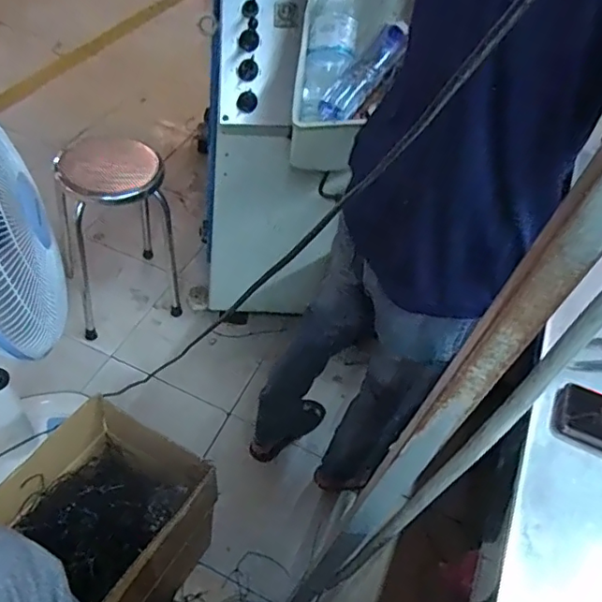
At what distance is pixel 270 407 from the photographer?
1.319 metres

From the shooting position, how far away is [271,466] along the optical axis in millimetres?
1433

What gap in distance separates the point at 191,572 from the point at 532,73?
114.6 cm

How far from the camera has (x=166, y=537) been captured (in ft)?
2.963

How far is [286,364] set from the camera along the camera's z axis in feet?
4.231

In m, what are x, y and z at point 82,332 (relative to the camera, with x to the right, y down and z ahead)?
(-0.668, 0.099, 1.588)

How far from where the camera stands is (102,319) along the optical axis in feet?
5.520

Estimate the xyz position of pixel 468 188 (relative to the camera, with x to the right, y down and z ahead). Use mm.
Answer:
(187, -125, 689)

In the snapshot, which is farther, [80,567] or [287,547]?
[287,547]

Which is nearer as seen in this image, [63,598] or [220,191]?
[63,598]

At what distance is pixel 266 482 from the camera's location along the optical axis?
1404 mm

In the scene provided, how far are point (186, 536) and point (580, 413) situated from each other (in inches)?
26.96

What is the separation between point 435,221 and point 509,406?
33.0 centimetres

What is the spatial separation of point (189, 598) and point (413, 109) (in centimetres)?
107.0

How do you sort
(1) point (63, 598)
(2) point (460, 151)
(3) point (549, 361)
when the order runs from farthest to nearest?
(2) point (460, 151)
(1) point (63, 598)
(3) point (549, 361)

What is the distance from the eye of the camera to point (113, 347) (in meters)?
1.628

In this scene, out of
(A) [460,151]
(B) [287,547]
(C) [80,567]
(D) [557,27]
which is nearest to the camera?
(D) [557,27]

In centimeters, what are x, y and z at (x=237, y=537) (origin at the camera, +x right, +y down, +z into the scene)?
(-16.1, 59.1, 130.4)

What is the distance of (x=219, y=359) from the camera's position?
164.1cm

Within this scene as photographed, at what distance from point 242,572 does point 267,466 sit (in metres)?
0.284

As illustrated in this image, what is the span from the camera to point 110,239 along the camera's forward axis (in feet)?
6.076

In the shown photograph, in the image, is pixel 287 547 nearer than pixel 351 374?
Yes

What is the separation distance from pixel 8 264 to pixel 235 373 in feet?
3.180
